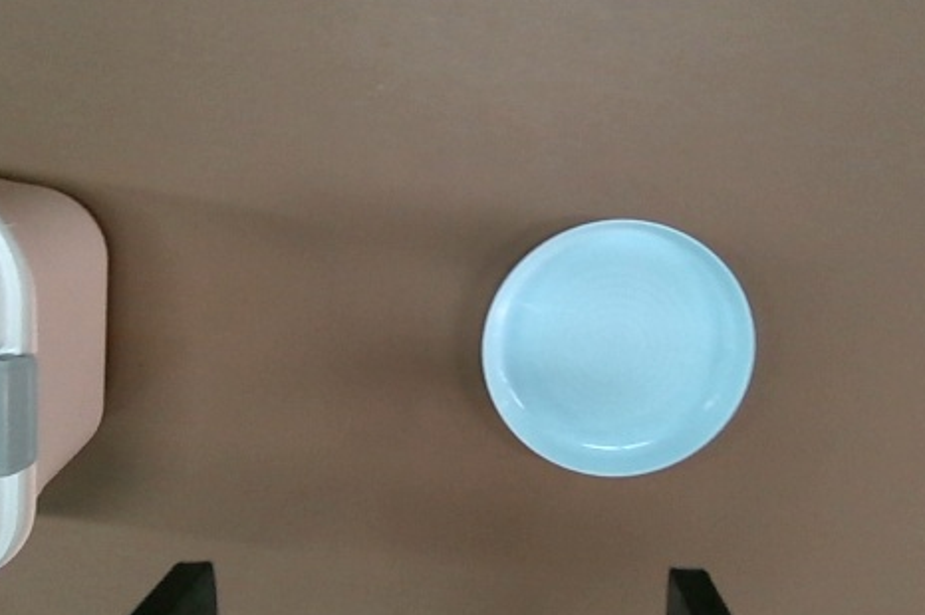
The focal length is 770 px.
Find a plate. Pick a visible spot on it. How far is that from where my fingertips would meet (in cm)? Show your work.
Where the fingertips would meet: at (448, 586), depth ~ 16.4 cm
Plate: at (620, 328), depth ~ 53.4 cm
Ahead = object depth - fingertip depth = 53.4 - 16.4 = 37.0 cm
Right of the fingertips ~ 9.5 cm
Down from the fingertips ~ -4.5 cm
Distance = sqrt(ahead**2 + right**2 + down**2) = sqrt(37.0**2 + 9.5**2 + (-4.5)**2) = 38.5 cm
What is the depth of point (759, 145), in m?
0.50
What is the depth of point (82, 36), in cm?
49.1
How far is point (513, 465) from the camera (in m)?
0.56
